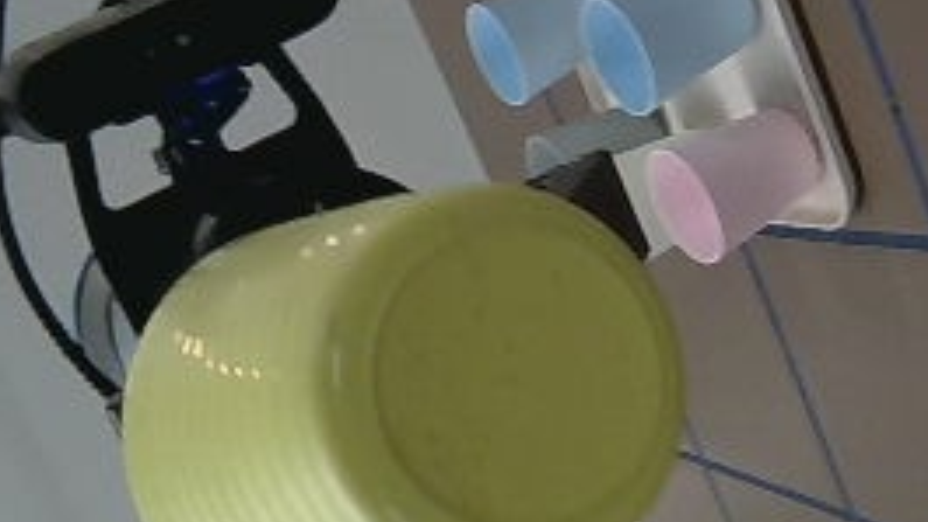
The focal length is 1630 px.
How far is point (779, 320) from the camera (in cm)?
114.3
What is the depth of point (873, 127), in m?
0.913
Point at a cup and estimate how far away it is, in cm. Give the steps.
Location: (719, 183)
Edge pixels: (664, 219), (807, 129)
Apparent span = √((807 - 664)² + (219 - 129)²) = 169 px
Physical span ≈ 9.9 cm
Distance from the camera = focal length × physical span / apparent span = 1630 × 9.9 / 169 = 95.5 cm
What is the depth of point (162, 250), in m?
0.430
